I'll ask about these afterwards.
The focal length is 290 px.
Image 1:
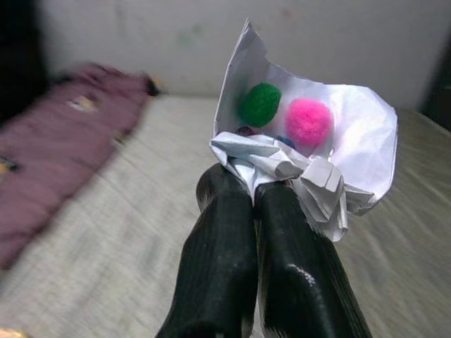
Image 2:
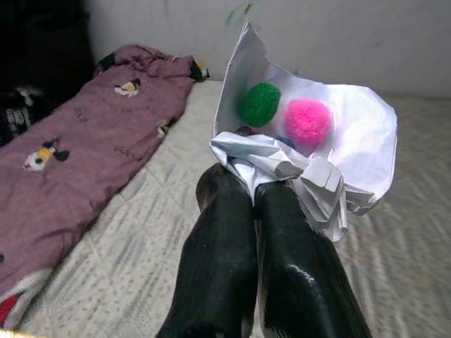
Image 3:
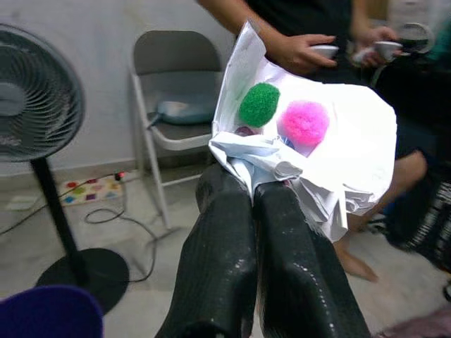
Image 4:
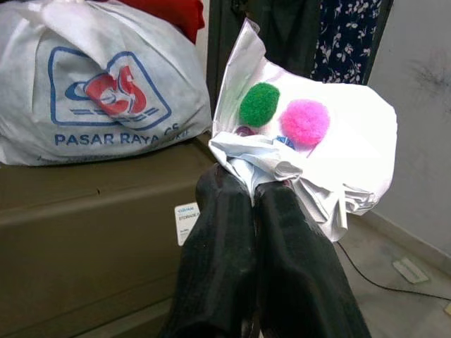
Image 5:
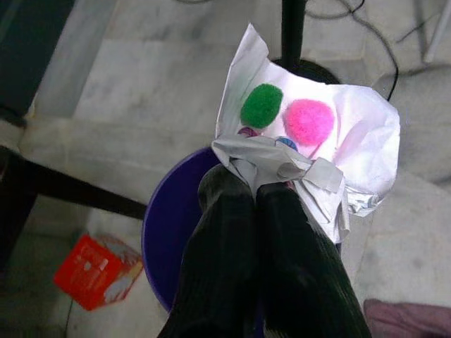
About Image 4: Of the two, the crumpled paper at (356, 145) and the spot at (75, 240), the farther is the spot at (75, 240).
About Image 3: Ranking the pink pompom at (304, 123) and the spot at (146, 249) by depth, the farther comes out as the spot at (146, 249).
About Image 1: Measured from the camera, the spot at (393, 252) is 24.2 in away.
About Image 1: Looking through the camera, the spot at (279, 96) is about 5.1 in away.
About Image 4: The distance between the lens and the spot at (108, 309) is 12.9 in.
